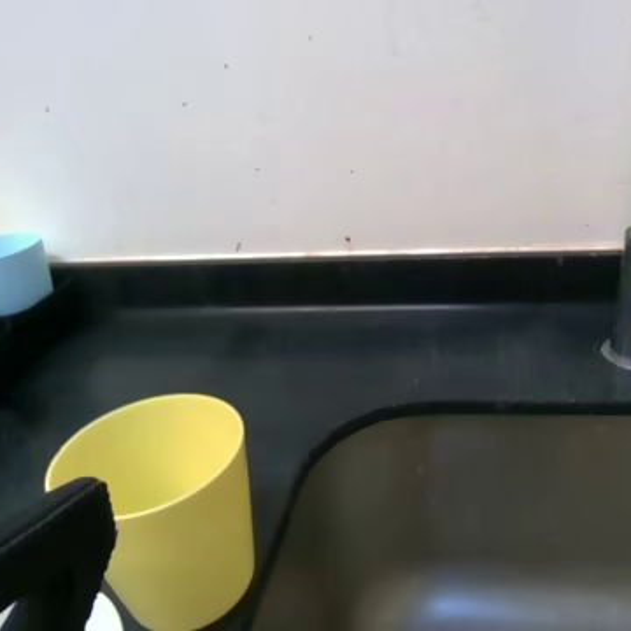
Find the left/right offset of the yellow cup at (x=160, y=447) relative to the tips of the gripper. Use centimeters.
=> Left: 11 centimeters.
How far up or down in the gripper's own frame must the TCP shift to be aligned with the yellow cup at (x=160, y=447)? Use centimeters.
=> Down: 10 centimeters.
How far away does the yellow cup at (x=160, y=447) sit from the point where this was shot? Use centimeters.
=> ~27 centimeters.
